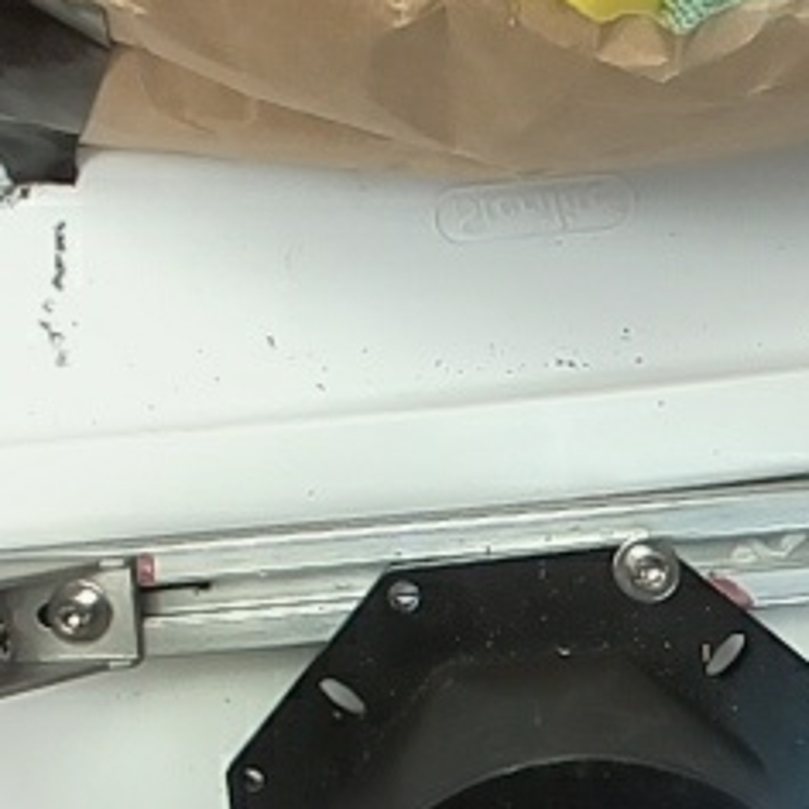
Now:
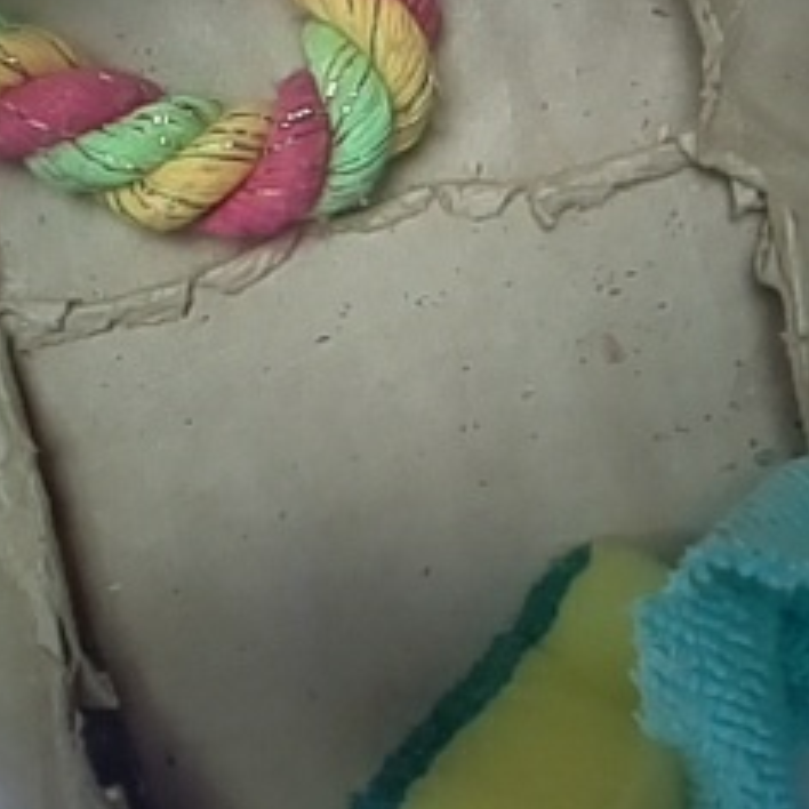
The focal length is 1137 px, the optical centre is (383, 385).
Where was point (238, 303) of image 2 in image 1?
out of view
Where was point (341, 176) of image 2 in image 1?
out of view
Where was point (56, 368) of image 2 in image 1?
out of view
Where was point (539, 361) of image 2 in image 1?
out of view
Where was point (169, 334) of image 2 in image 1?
out of view
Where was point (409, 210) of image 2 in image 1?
out of view
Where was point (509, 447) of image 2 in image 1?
out of view
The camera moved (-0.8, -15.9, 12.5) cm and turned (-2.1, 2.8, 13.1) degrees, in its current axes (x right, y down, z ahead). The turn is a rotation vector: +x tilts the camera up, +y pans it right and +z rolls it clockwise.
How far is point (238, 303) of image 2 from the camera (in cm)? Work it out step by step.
Same point in image 1: out of view, so can't triangulate
Estimated depth ≈ 15.4 cm
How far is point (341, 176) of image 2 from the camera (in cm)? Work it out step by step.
Same point in image 1: out of view, so can't triangulate
Estimated depth ≈ 14.5 cm
